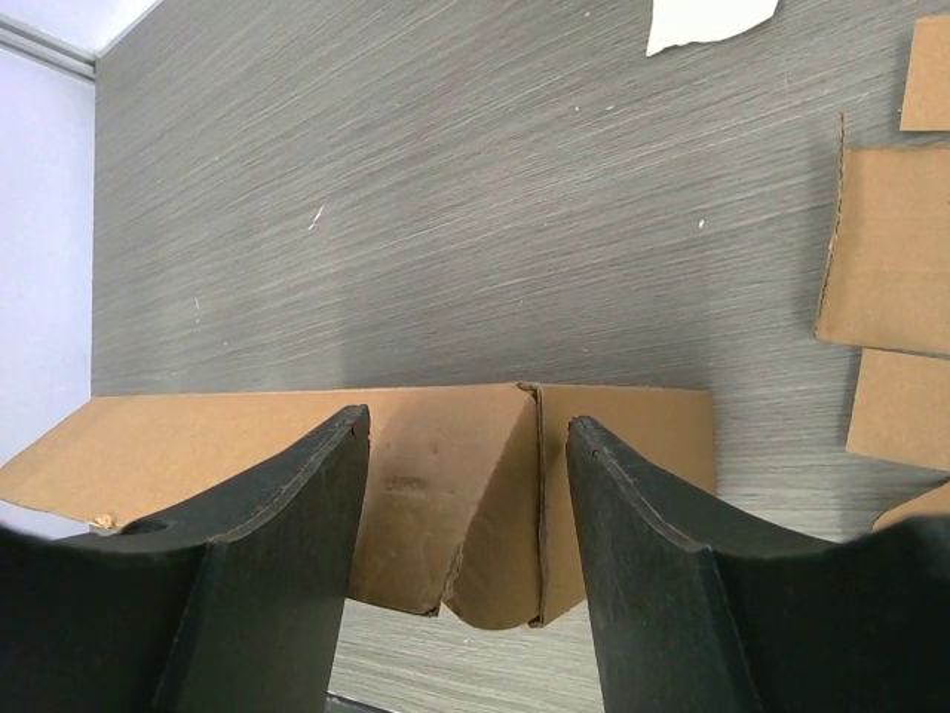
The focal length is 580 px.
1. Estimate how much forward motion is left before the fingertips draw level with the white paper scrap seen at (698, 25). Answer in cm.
approximately 24.7 cm
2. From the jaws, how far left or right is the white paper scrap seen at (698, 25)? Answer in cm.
right by 11.8 cm
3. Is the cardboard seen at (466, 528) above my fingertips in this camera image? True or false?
false
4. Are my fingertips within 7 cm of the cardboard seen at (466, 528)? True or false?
true
